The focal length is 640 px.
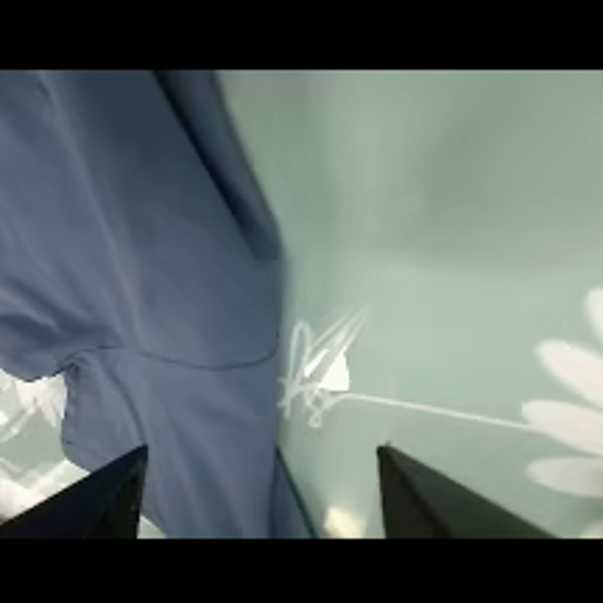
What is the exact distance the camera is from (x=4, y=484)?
0.463 m

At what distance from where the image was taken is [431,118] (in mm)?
173

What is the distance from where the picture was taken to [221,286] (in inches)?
9.15

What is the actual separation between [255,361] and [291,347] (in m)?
0.018

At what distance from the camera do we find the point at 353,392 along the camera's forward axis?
230mm

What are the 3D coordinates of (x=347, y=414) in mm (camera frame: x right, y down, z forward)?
(17, 42, 237)

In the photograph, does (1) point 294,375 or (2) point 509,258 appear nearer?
(2) point 509,258

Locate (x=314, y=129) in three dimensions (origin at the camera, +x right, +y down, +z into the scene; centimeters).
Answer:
(0.4, -5.0, 19.3)

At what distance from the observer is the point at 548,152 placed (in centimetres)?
16.1

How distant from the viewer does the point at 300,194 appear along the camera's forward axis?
0.205 meters

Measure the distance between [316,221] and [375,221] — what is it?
0.068 feet

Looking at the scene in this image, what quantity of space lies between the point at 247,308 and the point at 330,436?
0.199 ft

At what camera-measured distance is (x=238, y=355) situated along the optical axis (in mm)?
245

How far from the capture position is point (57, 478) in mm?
405

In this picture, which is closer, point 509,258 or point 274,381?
point 509,258

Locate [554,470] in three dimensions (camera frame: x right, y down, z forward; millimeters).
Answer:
(77, 51, 198)

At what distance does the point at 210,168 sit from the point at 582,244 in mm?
117

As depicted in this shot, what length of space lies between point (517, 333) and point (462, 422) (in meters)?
0.039

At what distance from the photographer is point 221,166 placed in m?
0.214
